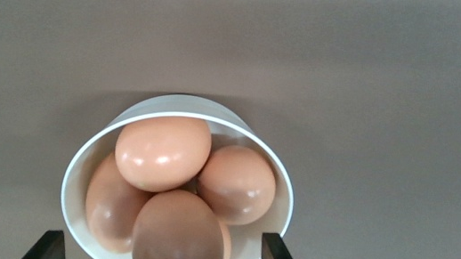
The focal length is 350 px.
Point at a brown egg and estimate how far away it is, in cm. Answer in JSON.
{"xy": [237, 181], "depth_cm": 17.4}
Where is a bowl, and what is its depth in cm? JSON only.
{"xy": [173, 109], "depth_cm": 16.9}
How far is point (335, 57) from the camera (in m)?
0.186
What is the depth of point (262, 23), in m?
0.178
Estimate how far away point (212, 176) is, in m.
0.177
